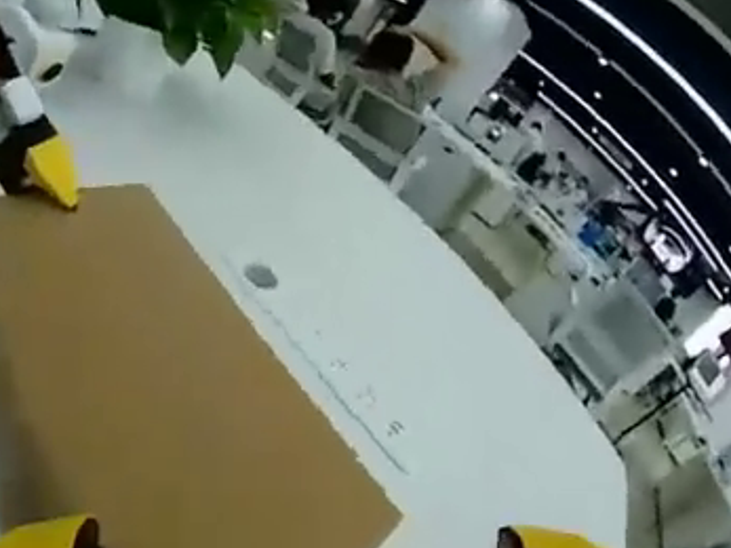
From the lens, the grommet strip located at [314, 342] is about 16.9in away.
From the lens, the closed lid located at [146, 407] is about 6.8in away.
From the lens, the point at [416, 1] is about 186.7in away.
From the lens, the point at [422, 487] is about 14.7in away.
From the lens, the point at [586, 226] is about 190.2in away.
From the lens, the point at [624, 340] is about 78.3in away.
